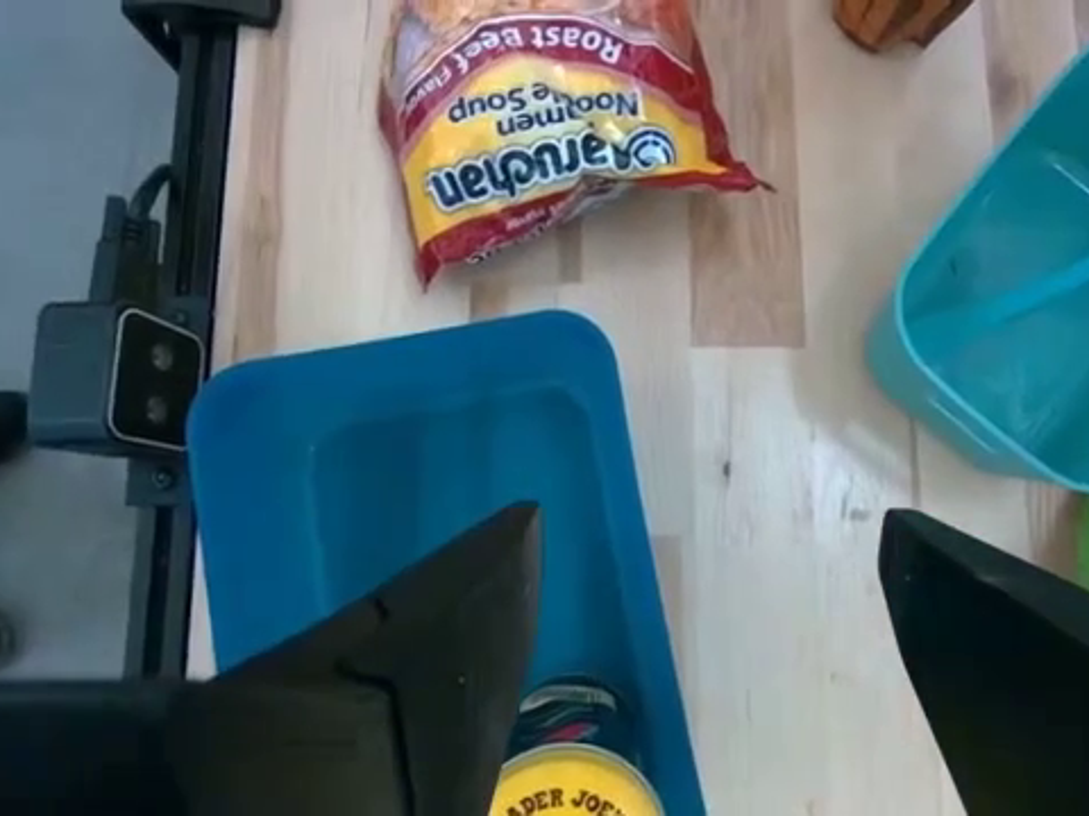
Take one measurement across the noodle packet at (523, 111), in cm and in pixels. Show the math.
Physical size: about 12.2 cm
Edges: (392, 148), (705, 62)
Apparent size = sqrt((705 - 392)^2 + (148 - 62)^2) = 325 px
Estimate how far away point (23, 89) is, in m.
1.132
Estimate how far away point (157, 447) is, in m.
0.245
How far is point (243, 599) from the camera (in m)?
0.221
